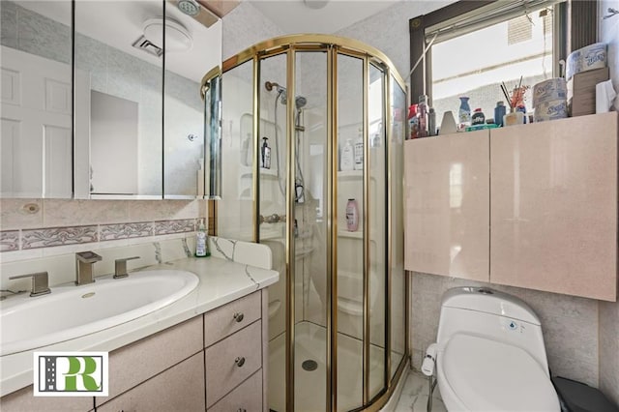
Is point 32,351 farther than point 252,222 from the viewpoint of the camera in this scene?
No

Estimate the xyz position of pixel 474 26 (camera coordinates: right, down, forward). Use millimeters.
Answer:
(1043, -1135, 1614)

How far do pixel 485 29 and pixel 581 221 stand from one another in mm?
1277

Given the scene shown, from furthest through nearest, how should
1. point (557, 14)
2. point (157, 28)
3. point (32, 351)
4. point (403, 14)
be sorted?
point (403, 14), point (557, 14), point (157, 28), point (32, 351)

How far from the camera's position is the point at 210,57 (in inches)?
54.9

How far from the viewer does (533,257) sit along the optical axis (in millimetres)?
1183

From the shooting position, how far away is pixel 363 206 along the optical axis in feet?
4.46

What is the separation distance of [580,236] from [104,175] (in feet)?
6.51

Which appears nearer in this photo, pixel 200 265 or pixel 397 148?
pixel 200 265

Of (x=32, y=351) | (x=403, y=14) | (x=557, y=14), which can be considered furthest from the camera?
(x=403, y=14)

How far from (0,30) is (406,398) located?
2.39 m

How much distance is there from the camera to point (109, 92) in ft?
3.36

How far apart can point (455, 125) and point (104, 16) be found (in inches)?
66.8

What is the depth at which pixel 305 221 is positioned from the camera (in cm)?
132

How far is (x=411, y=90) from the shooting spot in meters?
1.73

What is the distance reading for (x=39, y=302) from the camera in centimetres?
80

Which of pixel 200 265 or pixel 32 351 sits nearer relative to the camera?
pixel 32 351

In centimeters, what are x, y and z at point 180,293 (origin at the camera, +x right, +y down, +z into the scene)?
(-44, 30, 86)

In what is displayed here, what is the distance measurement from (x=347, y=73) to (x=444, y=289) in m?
1.41

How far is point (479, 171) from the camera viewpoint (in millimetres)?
1312

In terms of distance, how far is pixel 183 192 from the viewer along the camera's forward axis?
50.9 inches

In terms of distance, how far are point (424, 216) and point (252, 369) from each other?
1158 millimetres

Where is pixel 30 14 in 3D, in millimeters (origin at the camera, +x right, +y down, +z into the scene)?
(-934, -639, 854)
